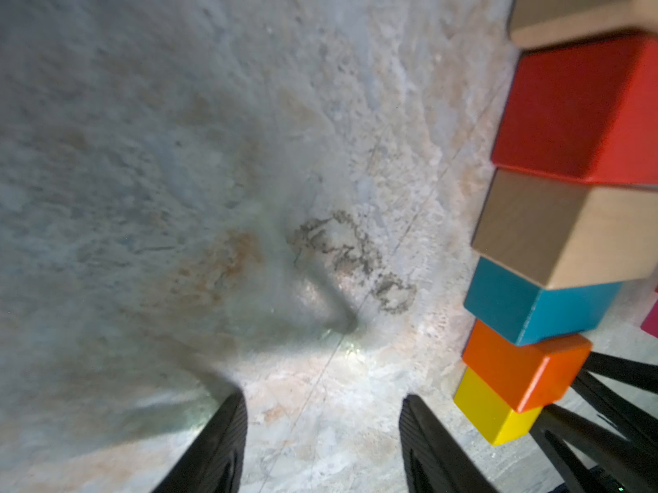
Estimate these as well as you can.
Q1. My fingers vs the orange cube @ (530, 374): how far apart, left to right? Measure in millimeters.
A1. Something like 78 mm to the right.

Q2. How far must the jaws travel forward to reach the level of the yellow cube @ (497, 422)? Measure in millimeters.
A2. 14 mm.

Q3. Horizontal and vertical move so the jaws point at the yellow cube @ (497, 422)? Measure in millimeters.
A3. 77 mm to the right and 28 mm down should do it.

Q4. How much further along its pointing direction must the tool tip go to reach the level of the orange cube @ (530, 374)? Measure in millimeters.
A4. Looks like 10 mm.

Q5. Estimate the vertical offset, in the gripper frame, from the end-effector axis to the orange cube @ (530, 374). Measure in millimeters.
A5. A correction of 4 mm up.

